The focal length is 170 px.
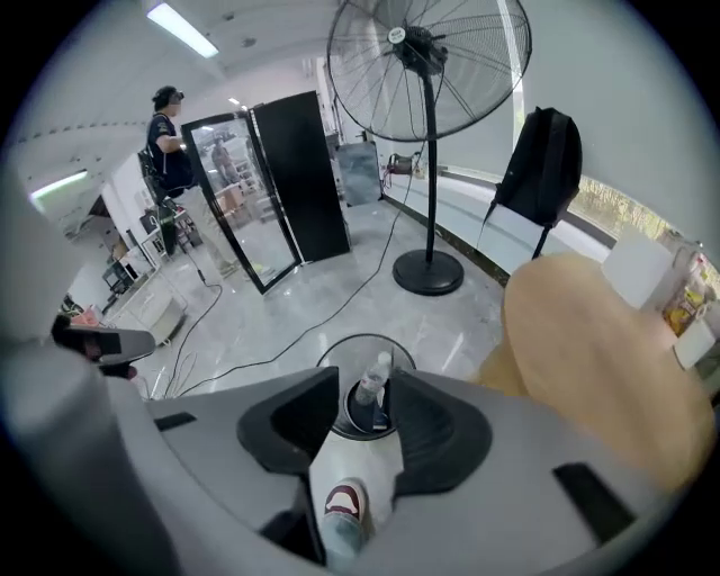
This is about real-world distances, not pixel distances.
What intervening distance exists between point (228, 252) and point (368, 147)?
194.0 cm

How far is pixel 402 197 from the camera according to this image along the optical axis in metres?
1.64

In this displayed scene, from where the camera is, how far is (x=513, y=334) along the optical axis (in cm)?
15.9

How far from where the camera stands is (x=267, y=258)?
38.35 inches

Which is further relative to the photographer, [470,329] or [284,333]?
[284,333]

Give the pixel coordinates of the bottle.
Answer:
(376, 377)

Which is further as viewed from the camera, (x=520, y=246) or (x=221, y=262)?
(x=221, y=262)

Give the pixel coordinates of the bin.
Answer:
(339, 351)

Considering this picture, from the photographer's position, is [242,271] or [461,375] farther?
[242,271]

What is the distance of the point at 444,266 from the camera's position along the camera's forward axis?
0.90 metres

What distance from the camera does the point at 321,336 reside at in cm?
73.1

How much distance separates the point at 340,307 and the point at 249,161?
0.94 m

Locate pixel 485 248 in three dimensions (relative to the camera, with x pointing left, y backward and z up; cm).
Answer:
(-66.9, -80.7, 22.8)

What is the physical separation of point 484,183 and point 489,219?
0.44 metres

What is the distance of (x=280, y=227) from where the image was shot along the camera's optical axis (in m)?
0.99

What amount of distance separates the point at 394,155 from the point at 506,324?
77.96 inches

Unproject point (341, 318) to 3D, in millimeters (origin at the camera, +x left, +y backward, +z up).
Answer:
(103, -790, -139)

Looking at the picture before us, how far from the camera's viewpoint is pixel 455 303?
752mm

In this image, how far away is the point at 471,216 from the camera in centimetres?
82.6
